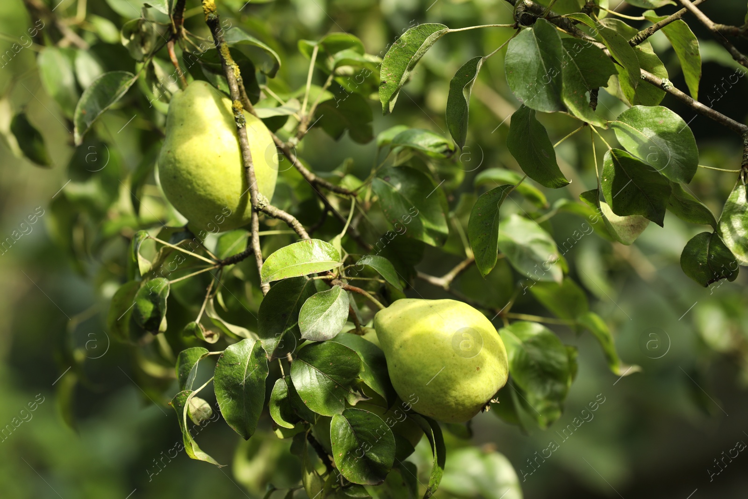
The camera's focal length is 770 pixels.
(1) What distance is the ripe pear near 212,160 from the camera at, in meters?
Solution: 0.419 m.
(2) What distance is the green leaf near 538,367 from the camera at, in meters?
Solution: 0.489 m.
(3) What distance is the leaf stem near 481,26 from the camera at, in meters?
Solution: 0.378 m.
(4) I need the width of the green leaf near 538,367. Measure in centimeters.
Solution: 3.8 cm.
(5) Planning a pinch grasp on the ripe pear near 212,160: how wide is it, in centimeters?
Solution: 6.6 cm.
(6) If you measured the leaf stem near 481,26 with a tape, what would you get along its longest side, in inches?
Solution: 1.3 in.
